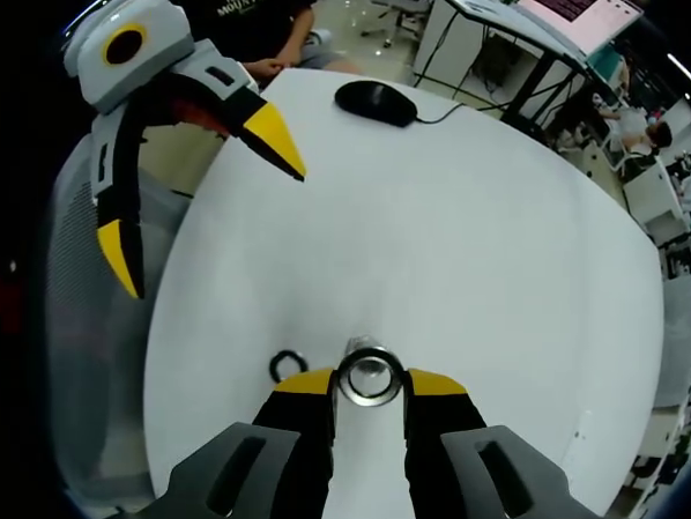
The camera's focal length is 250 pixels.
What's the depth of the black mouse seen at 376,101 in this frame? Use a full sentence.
The z-distance from the camera to the black mouse seen at 376,101 is 10.4in.
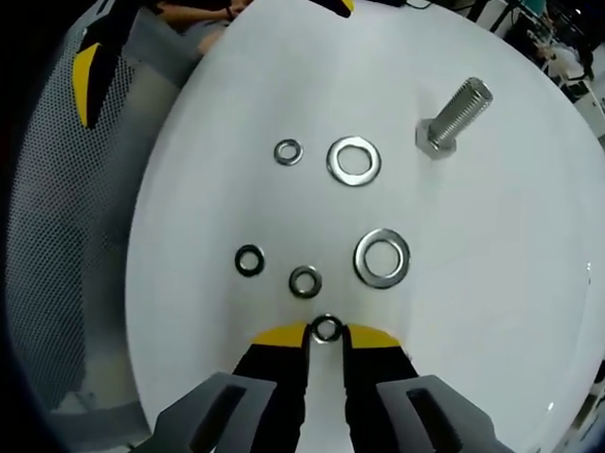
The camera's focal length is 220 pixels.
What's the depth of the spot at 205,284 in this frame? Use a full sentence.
The z-distance from the camera to the spot at 205,284 is 5.1in.
